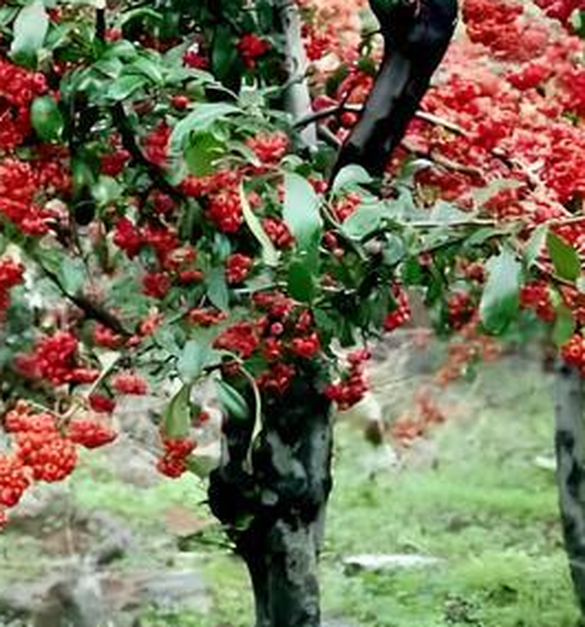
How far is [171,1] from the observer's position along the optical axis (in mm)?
3808

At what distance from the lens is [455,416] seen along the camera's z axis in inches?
604

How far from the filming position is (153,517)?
12645mm

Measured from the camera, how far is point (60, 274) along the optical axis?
3.60 m

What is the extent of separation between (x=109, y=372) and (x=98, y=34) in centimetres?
71

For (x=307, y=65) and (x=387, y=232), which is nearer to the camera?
(x=387, y=232)

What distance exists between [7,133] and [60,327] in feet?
5.00

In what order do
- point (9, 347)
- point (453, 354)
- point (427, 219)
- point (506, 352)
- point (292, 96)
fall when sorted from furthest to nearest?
point (506, 352) > point (453, 354) > point (9, 347) > point (292, 96) > point (427, 219)

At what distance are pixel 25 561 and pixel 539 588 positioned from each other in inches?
138

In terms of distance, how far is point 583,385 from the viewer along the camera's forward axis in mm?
8972

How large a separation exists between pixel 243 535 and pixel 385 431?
1049 cm

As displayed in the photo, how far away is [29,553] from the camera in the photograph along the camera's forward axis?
11.5 m

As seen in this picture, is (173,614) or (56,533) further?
(56,533)

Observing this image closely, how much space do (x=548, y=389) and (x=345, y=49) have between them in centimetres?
1019

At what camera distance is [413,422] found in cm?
1233

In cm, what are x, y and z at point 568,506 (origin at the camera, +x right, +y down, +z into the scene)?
(139, 96, 877)

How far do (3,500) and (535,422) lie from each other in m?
12.3

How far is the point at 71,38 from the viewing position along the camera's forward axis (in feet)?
10.5

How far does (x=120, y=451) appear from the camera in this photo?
14.7m

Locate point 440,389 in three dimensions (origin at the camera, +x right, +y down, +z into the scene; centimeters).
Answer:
(127, 65, 1488)

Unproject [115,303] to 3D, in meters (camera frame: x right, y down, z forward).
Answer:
(-0.48, -0.03, 4.68)

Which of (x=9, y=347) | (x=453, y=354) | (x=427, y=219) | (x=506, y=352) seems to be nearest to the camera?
(x=427, y=219)

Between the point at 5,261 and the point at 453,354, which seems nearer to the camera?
the point at 5,261
